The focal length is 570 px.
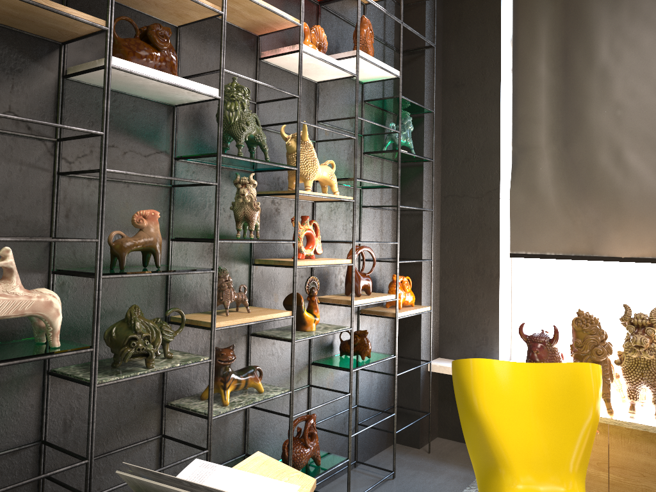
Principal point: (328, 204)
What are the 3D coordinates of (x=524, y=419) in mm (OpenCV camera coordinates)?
(848, 926, 2449)

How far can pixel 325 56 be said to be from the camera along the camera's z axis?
2.81 metres

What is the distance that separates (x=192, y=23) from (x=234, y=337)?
1400 mm

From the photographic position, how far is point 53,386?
192cm

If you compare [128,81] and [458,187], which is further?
[458,187]

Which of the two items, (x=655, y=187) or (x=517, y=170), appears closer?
(x=655, y=187)

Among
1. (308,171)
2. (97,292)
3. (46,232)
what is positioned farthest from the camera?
(308,171)

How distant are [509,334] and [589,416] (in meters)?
1.65

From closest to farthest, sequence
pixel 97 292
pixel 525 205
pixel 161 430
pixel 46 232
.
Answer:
pixel 97 292 → pixel 46 232 → pixel 161 430 → pixel 525 205

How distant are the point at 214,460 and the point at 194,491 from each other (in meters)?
1.10

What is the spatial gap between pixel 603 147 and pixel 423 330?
1.65 m

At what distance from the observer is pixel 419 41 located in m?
3.99

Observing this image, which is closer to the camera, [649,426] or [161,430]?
[161,430]

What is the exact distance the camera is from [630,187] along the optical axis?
11.2ft

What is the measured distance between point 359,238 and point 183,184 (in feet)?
4.95

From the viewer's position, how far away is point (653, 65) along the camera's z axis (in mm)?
3410

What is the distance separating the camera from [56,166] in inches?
75.9

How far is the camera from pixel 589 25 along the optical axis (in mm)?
3614

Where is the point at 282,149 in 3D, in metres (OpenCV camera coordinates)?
(-0.23, -0.29, 2.95)

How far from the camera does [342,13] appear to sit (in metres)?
3.43

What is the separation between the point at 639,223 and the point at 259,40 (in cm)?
246

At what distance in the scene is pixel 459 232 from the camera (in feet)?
13.3

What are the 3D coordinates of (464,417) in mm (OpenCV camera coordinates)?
(604, 942, 2512)
